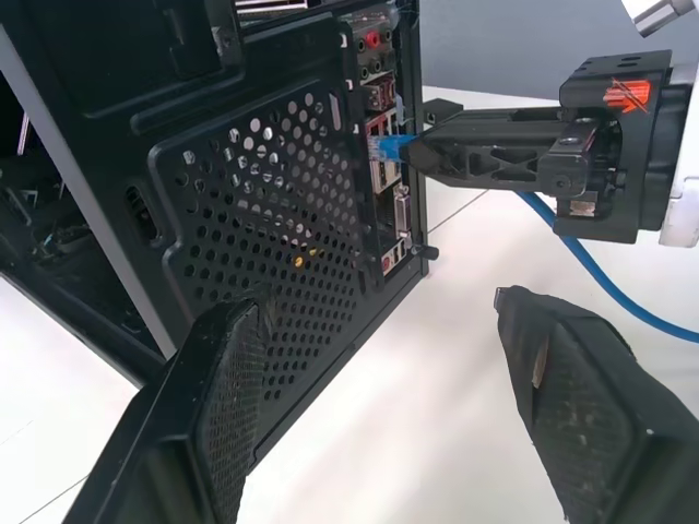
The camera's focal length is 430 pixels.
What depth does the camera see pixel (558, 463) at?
7.5 cm.

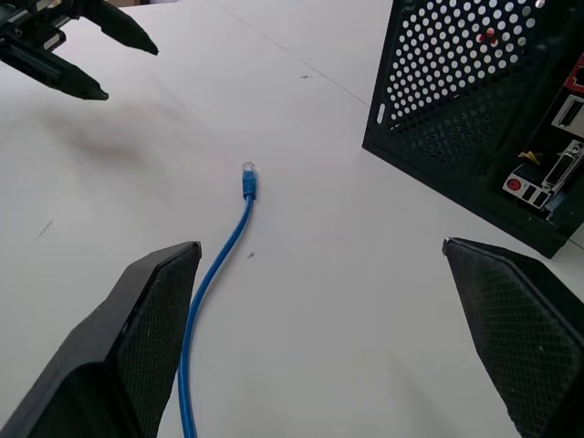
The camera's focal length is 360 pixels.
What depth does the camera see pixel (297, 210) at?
26.6 cm.

